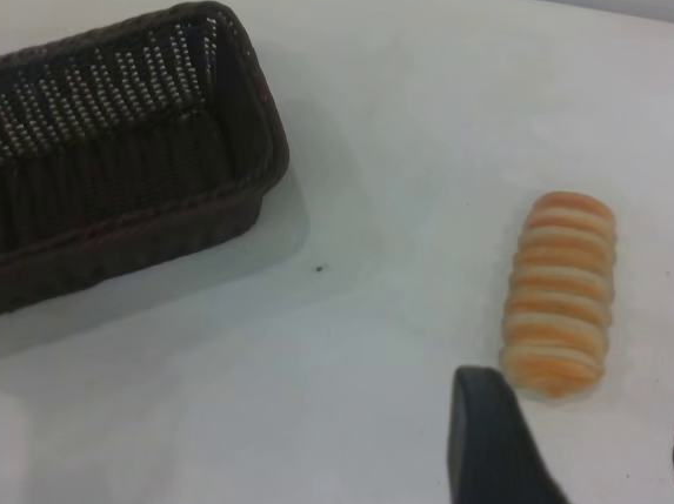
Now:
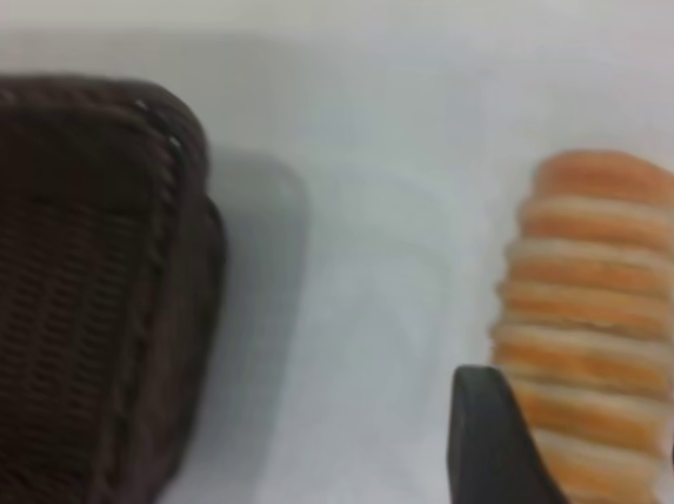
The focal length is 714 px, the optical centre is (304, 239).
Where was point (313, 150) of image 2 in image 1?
[399, 194]
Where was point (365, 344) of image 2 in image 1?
[427, 296]
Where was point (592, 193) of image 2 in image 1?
[568, 207]
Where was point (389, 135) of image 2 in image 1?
[446, 191]
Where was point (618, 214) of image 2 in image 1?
[581, 217]
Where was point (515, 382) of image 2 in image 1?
[528, 292]
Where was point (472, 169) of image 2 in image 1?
[494, 212]
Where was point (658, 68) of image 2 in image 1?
[595, 176]
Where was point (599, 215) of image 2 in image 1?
[572, 217]
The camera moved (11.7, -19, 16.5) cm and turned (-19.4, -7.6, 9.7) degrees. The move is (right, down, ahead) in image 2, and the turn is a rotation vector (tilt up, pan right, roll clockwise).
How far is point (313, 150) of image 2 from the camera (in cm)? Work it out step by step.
Match in image 1: (399, 194)
Lens distortion: small
Without the rotation = (399, 194) rotated by (19.4, 7.6, -9.7) degrees = (479, -95)
Disparity in y = -95 - 150 = -245 px
Pixels from centre = -95 - 239 = -334 px
Depth = (focal length * move down - pixels from centre * move ahead) / disparity = (714 * (-19) - (-334) * 16.5) / (-245) = (-13566 - (-5511)) / (-245) = -8055 / (-245) = 32.9 cm
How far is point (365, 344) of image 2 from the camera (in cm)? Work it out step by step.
Match in image 1: (427, 296)
Lens distortion: small
Without the rotation = (427, 296) rotated by (19.4, 7.6, -9.7) degrees = (521, 16)
Disparity in y = 16 - 344 = -328 px
Pixels from centre = 16 - 239 = -223 px
Depth = (focal length * move down - pixels from centre * move ahead) / disparity = (714 * (-19) - (-223) * 16.5) / (-328) = (-13566 - (-3679.5)) / (-328) = -9886.5 / (-328) = 30.1 cm
